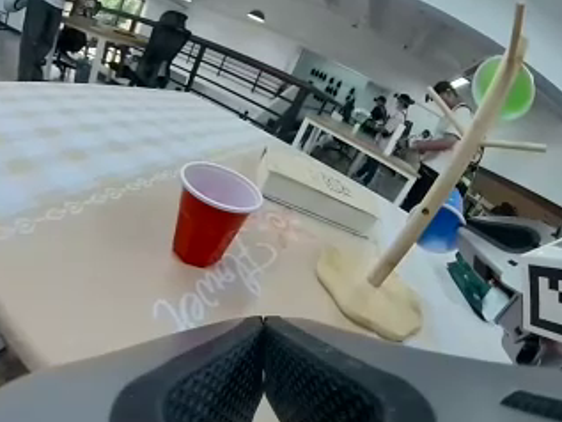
How far should the jaws open to grab the red cup?
Answer: 5.6 cm
Please, the length of the red cup?
Answer: 9.2 cm
I'd like the distance from the camera to the red cup.
Answer: 20.0 cm
